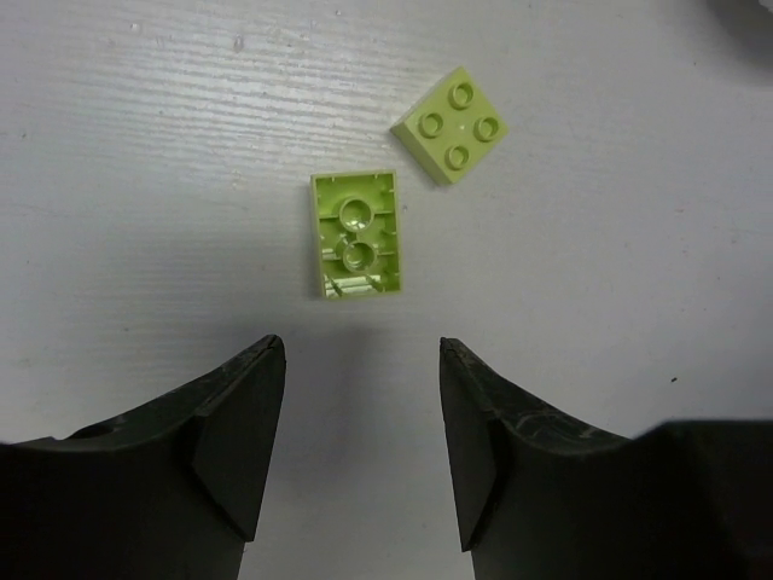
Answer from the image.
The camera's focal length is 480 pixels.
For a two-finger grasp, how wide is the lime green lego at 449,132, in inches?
Around 1.4in
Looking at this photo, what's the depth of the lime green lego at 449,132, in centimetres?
Around 18.2cm
